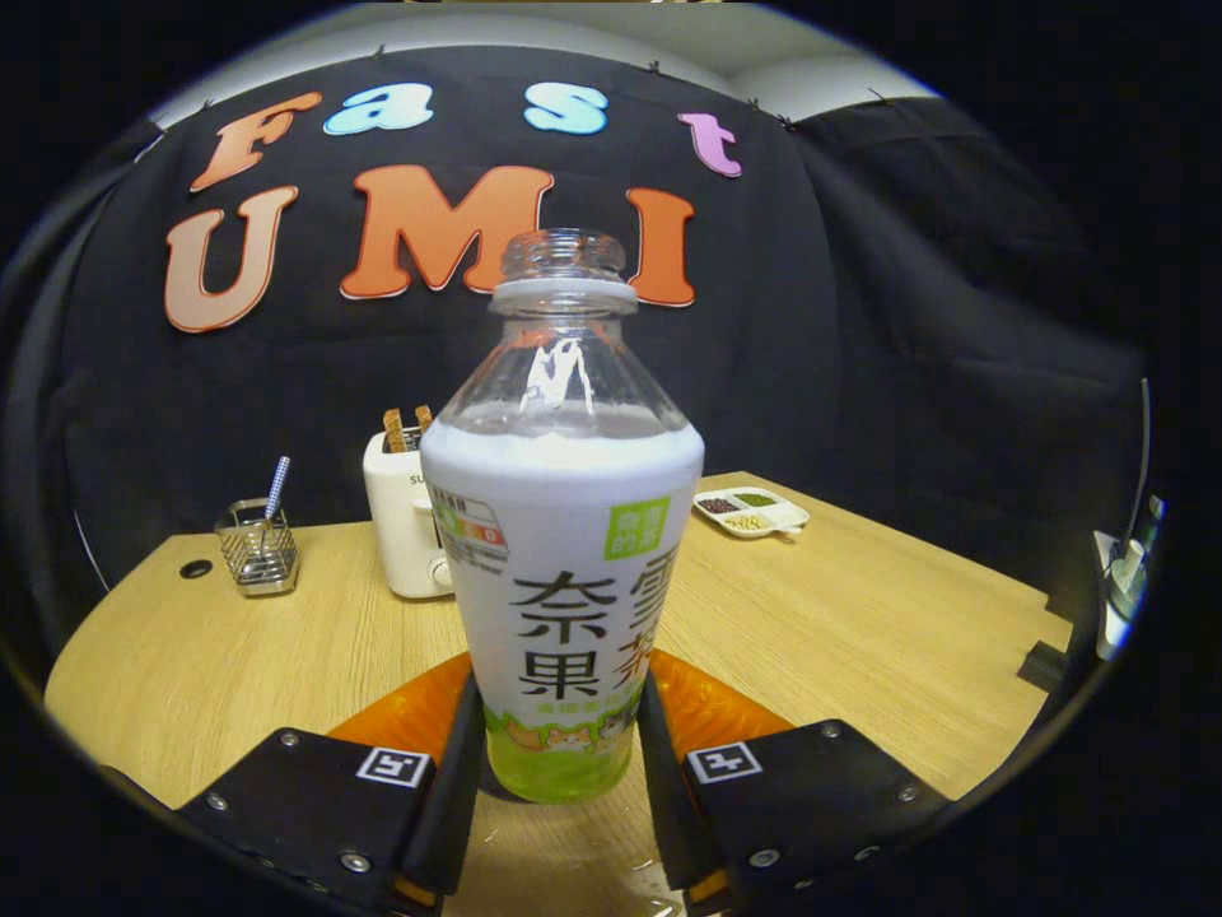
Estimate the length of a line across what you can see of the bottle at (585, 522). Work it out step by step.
Physical size ≈ 5.1 cm
Opposite edges: (425, 482), (677, 545)
Size in pixels = √((677 - 425)² + (545 - 482)²) = 260 px
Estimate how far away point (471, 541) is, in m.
0.076
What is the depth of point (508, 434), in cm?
7.0
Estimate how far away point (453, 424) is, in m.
0.075
